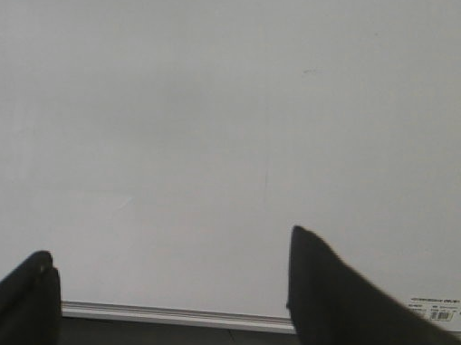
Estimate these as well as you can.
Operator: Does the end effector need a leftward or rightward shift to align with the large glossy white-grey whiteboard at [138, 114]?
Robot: left
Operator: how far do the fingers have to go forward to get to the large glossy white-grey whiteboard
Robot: 256mm
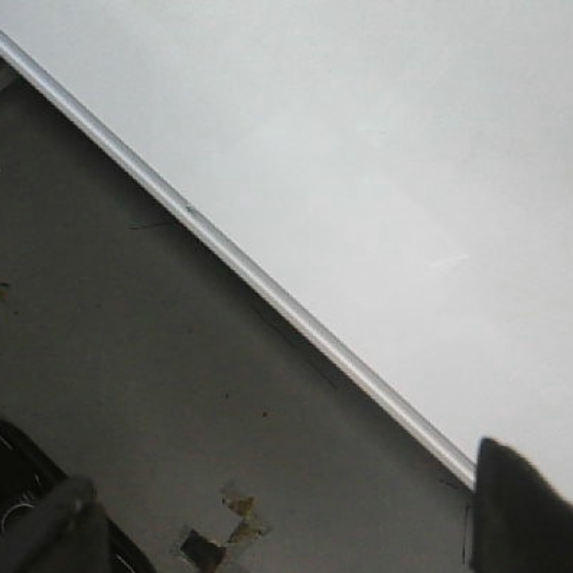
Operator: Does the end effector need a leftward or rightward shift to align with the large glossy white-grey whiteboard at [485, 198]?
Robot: right
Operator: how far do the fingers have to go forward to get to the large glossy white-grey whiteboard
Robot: 283mm
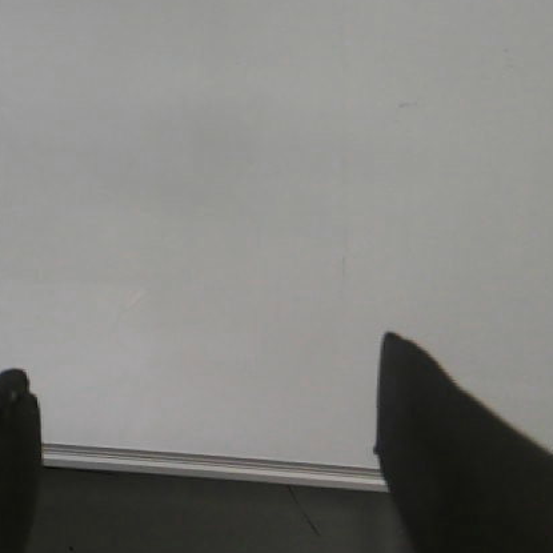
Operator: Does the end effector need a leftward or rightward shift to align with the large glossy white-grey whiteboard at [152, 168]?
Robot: left
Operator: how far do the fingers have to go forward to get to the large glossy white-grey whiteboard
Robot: 255mm
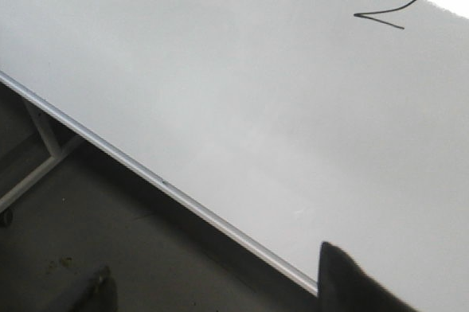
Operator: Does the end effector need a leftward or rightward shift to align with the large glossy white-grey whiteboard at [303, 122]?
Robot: right
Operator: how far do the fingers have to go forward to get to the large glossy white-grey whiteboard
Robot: 331mm
